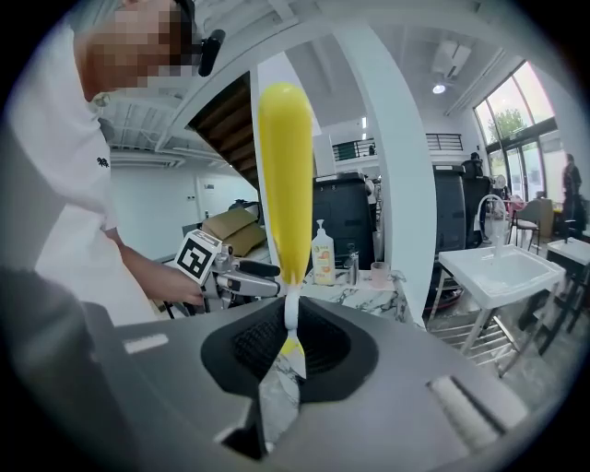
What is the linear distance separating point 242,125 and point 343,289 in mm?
2628

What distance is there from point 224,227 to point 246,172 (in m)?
1.949

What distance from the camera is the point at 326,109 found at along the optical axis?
134.19 inches

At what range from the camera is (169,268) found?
21.5 cm

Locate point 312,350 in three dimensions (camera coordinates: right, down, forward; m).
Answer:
(0.013, 0.085, 0.081)

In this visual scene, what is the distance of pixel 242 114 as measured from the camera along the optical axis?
65.29 inches

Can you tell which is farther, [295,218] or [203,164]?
[203,164]

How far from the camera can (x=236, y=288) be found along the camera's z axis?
216mm

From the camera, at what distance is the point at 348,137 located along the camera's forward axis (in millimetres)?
4927

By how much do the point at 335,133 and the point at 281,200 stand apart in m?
6.092

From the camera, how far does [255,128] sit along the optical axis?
101.4cm

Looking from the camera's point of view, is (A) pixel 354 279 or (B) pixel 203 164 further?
(B) pixel 203 164

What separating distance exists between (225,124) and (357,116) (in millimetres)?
4280

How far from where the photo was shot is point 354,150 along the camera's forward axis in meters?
5.159

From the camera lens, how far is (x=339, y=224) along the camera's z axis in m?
0.917

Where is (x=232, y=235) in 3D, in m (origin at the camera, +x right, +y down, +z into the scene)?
(-0.561, 0.038, 1.186)

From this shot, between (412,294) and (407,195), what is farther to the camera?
(407,195)

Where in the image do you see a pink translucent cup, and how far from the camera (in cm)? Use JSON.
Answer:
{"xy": [379, 275], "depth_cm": 57.3}
